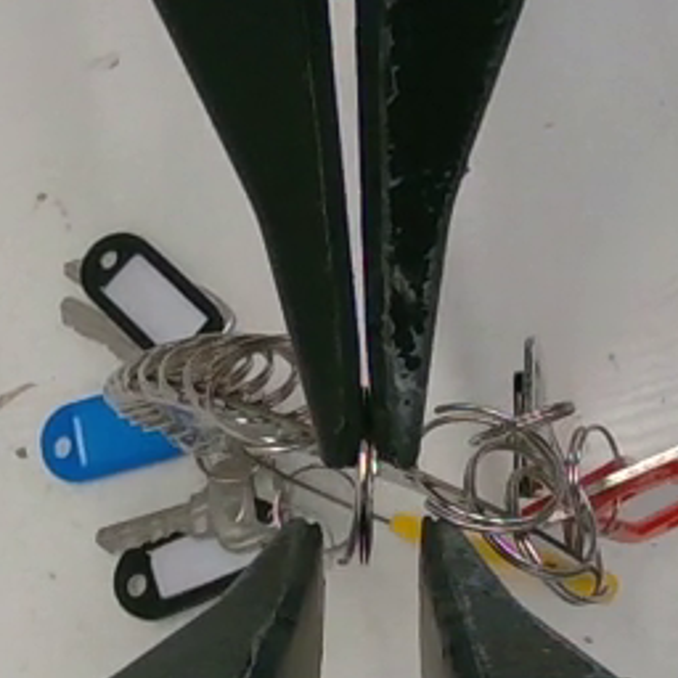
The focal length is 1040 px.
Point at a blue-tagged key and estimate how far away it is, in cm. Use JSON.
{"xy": [88, 443], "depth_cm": 28.1}
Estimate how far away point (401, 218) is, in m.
0.10
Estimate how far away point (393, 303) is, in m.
0.11
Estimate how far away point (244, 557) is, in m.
0.27
